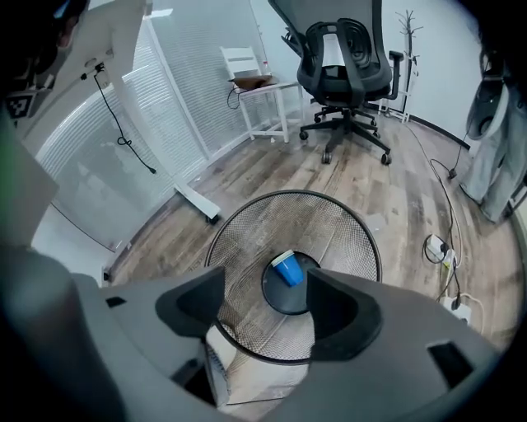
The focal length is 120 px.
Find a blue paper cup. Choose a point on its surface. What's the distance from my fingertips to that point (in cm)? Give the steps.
Where the fingertips would meet: at (256, 266), depth ≈ 10.7 cm
Blue paper cup: at (286, 269), depth ≈ 32.2 cm
Ahead = object depth − fingertip depth = 32.2 − 10.7 = 21.5 cm
Right of the fingertips ≈ 6.9 cm
Down from the fingertips ≈ 11.8 cm
Distance = √(ahead² + right² + down²) = √(21.5² + 6.9² + 11.8²) = 25.5 cm
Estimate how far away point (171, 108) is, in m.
0.58
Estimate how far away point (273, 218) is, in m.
0.50
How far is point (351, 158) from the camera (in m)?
0.64
